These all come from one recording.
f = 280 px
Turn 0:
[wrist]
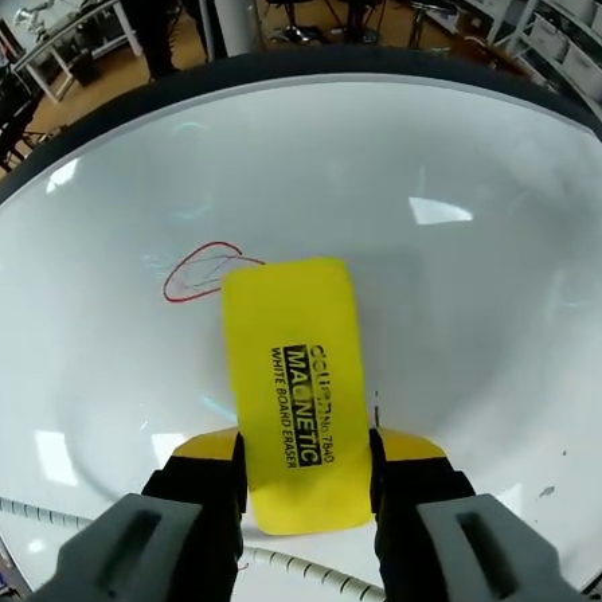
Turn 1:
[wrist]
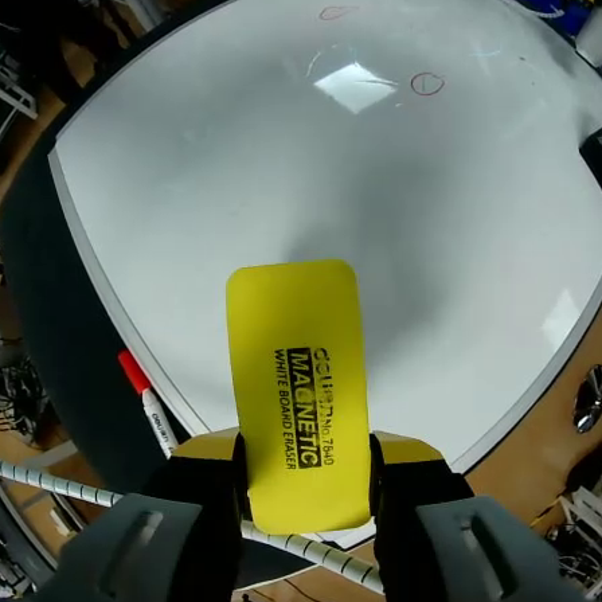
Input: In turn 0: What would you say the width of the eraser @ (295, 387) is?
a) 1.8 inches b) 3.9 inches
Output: a) 1.8 inches
